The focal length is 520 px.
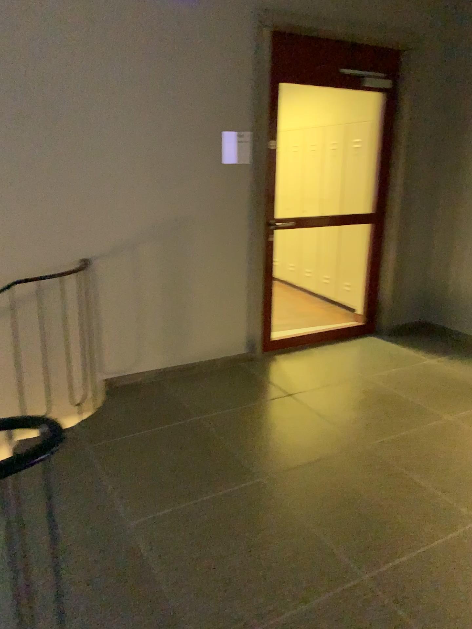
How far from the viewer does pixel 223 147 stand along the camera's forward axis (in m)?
3.59

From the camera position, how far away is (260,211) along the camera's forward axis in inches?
151

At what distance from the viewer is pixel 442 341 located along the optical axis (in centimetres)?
458

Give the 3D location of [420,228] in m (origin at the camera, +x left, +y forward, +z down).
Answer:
(-1.68, 4.72, -0.72)

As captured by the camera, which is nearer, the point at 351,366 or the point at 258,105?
the point at 258,105

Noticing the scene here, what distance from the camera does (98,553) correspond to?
6.78 ft

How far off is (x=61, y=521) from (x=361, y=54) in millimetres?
3792

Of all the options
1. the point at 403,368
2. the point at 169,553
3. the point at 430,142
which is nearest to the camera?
the point at 169,553

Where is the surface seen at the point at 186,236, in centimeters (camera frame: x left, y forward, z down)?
(34, 363, -50)

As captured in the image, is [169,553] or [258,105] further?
[258,105]

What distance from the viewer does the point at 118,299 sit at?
351 centimetres

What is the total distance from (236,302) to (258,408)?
3.11 feet

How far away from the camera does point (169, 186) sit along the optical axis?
3.48m

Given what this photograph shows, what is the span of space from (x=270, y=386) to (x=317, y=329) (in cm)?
116

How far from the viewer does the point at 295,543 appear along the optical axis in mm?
2139

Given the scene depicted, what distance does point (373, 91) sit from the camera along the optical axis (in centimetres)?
418

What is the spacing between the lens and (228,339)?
4.03 m

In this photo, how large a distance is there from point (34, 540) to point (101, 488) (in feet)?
1.32

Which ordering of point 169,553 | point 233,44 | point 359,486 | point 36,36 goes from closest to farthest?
point 169,553 < point 359,486 < point 36,36 < point 233,44

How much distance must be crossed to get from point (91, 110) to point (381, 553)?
2797 millimetres

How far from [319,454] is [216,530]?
2.63ft

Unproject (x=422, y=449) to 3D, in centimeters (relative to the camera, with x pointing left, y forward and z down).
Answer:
(-102, 283, 77)

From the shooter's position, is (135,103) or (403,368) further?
(403,368)
